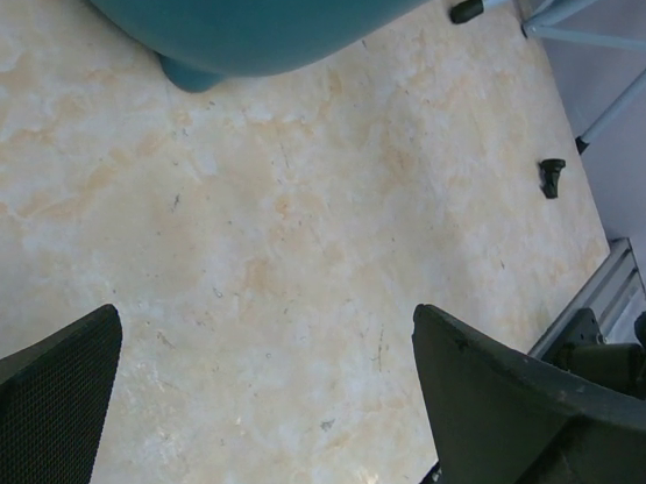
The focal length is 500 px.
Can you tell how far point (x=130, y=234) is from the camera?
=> 0.232 m
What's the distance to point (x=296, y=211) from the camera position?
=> 0.312 m
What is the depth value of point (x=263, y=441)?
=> 0.264 m
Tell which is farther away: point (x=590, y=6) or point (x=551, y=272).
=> point (x=590, y=6)
